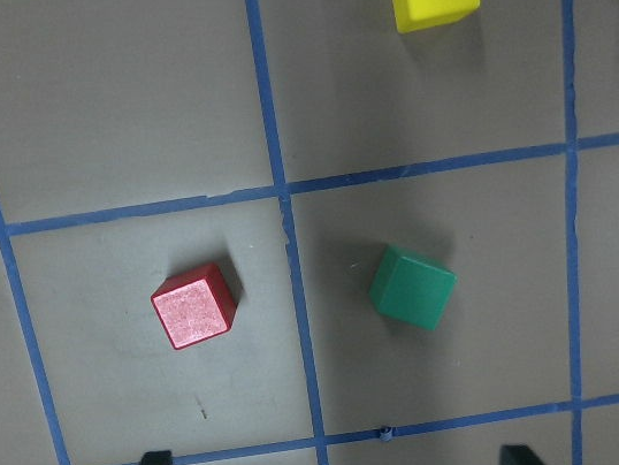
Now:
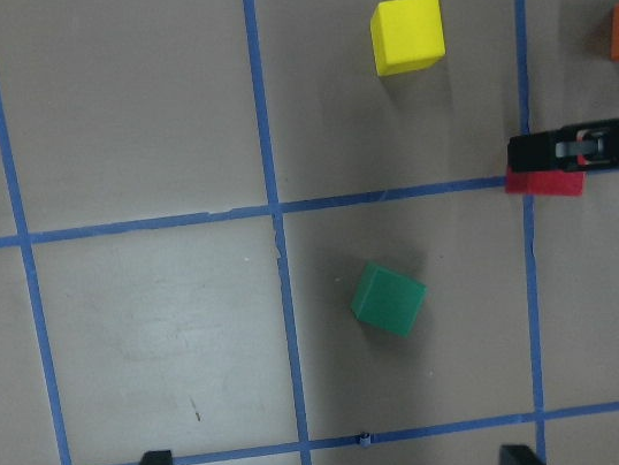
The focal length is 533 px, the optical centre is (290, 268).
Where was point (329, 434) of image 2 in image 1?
[347, 429]
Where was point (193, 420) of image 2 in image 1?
[199, 418]
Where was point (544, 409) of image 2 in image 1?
[582, 397]
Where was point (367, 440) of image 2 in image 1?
[388, 434]
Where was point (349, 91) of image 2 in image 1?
[365, 49]
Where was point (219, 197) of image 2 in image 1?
[218, 177]
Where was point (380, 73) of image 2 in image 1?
[401, 30]
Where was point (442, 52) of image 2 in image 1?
[476, 4]
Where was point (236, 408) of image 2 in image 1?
[245, 405]
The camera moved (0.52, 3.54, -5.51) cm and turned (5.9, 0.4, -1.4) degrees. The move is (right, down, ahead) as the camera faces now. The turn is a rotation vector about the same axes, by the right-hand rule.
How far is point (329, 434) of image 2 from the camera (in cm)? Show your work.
Match in image 1: (347, 429)
Lens distortion: small
Without the rotation = (347, 429) rotated by (-5.9, -0.4, 1.4) degrees = (341, 492)
Disparity in y = 492 − 434 = 58 px
Pixels from centre = 492 − 268 = 224 px
Depth = (focal length × move down − pixels from centre × move ahead) / disparity = (533 × 3.54 − 224 × (-5.51)) / 58 = (1886.82 − (-1234.24)) / 58 = 3121.06 / 58 = 53.8 cm
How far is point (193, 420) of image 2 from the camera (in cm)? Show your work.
Match in image 1: (199, 418)
Lens distortion: small
Without the rotation = (199, 418) rotated by (-5.9, -0.4, 1.4) degrees = (187, 477)
Disparity in y = 477 − 420 = 57 px
Pixels from centre = 477 − 268 = 209 px
Depth = (focal length × move down − pixels from centre × move ahead) / disparity = (533 × 3.54 − 209 × (-5.51)) / 57 = (1886.82 − (-1151.59)) / 57 = 3038.41 / 57 = 53.3 cm
